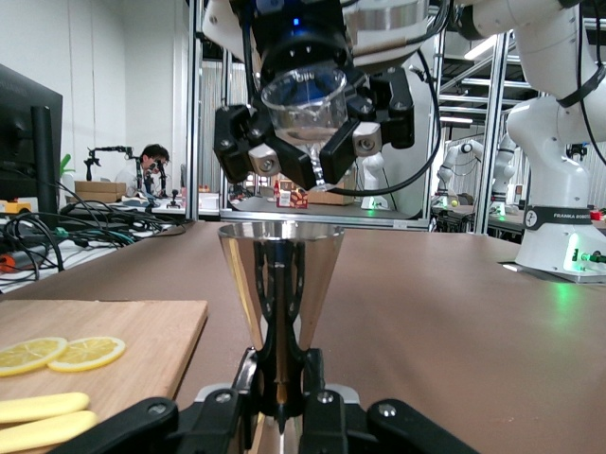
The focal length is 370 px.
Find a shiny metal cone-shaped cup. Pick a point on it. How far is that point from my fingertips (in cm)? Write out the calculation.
Where the fingertips would meet: pixel (282, 369), depth ≈ 16.4 cm
Shiny metal cone-shaped cup: pixel (280, 262), depth ≈ 12.2 cm
Forward = object depth - fingertip depth = 12.2 - 16.4 = -4.2 cm
Right of the fingertips ≈ 0.2 cm
Down from the fingertips ≈ -5.2 cm
Total distance = √(forward² + right² + down²) = √((-4.2)² + 0.2² + (-5.2)²) = 6.7 cm
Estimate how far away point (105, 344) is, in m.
0.325
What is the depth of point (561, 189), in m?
0.767
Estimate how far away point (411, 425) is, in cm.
10.2
